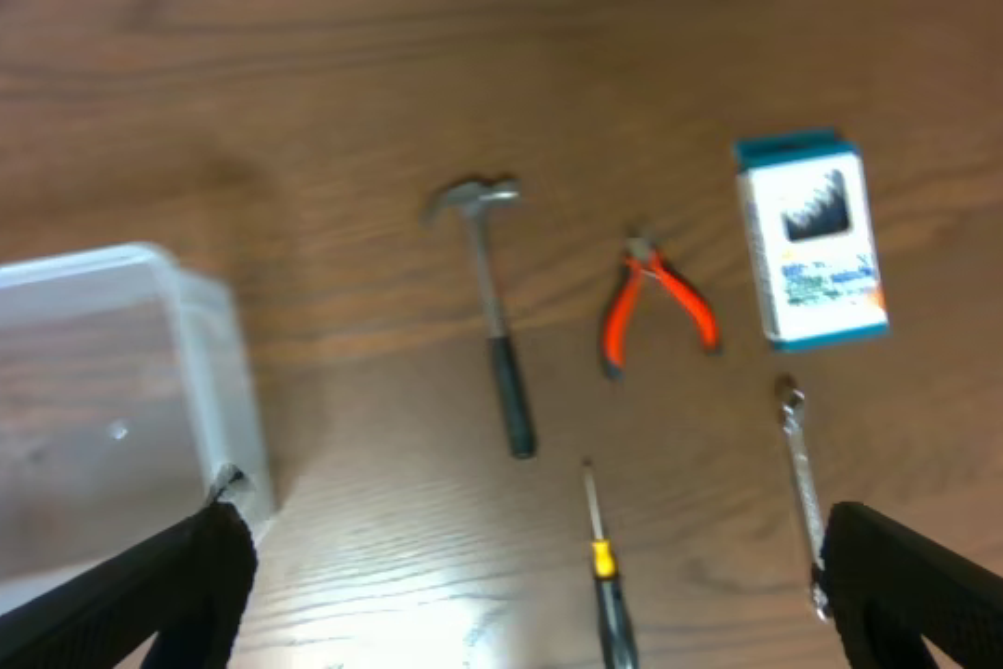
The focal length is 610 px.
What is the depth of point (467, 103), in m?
0.403
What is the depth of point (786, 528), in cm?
42.2
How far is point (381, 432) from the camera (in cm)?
39.7
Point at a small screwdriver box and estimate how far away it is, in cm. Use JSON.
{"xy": [803, 184], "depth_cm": 40.1}
